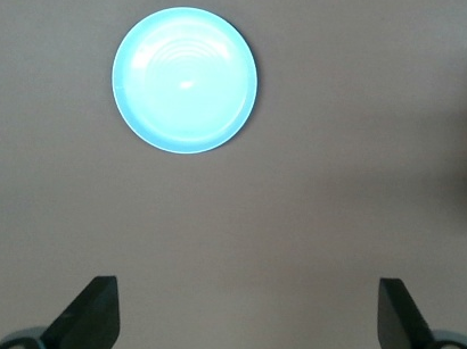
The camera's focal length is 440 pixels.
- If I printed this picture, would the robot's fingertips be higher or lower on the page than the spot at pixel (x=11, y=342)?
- higher
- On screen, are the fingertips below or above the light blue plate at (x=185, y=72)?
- below
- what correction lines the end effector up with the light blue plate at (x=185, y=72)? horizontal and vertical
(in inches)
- left by 4.3 inches; up by 4.3 inches
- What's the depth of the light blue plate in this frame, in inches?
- approx. 22.6 inches
